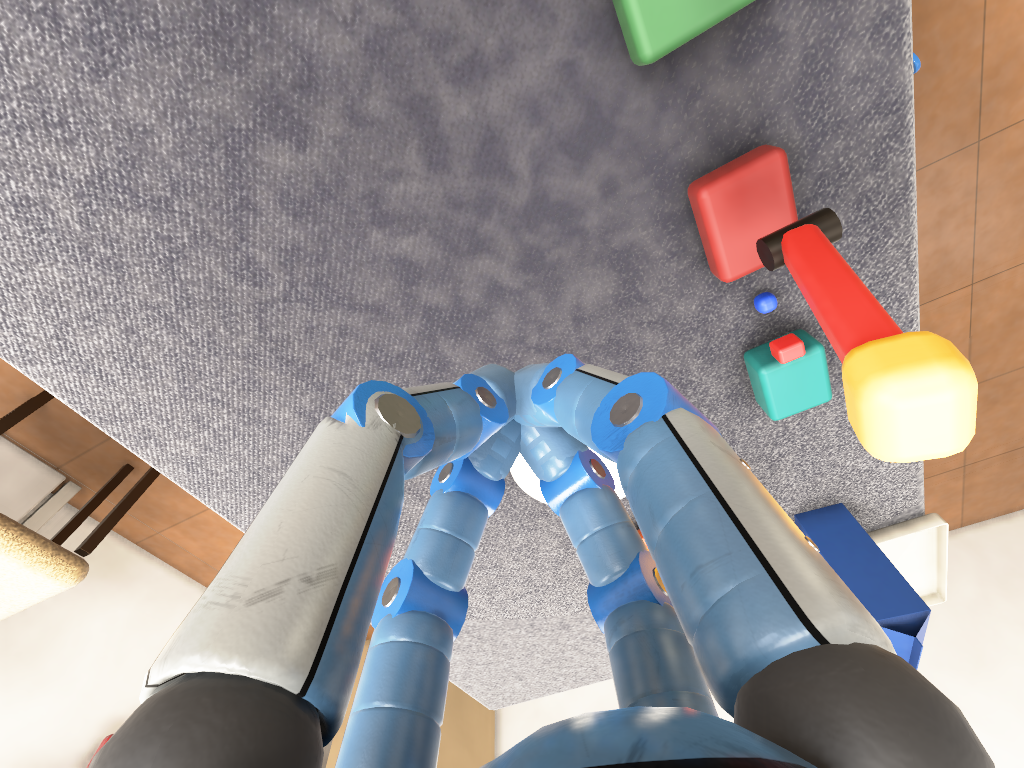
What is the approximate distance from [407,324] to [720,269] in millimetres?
418

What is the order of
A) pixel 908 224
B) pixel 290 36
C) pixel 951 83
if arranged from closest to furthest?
pixel 290 36 < pixel 908 224 < pixel 951 83

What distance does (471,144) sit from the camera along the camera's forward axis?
1.671 ft

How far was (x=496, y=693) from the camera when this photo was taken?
128.7 centimetres

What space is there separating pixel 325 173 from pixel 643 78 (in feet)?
1.22

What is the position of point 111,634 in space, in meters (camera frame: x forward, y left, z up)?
(1.777, 1.597, -0.999)

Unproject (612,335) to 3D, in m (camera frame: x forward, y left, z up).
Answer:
(0.651, -0.147, 0.071)

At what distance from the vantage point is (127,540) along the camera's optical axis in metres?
1.96

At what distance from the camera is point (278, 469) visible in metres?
0.78

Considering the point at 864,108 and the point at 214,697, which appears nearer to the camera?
the point at 214,697

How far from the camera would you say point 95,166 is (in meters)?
0.51

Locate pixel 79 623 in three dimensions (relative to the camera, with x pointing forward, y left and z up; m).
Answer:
(1.705, 1.655, -0.917)

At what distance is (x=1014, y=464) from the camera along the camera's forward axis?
1846 millimetres

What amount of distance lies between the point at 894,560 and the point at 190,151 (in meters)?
1.44

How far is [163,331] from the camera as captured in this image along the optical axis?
62.8 cm

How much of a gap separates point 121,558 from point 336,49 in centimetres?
235.5

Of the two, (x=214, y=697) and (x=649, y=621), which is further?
(x=649, y=621)

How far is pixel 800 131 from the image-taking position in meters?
0.51

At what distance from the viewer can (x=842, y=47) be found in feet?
1.54

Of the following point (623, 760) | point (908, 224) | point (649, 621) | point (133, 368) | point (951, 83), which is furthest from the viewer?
point (951, 83)

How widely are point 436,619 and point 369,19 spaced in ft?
1.82

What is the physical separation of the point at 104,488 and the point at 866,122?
7.474ft

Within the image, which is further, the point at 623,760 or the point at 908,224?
the point at 908,224
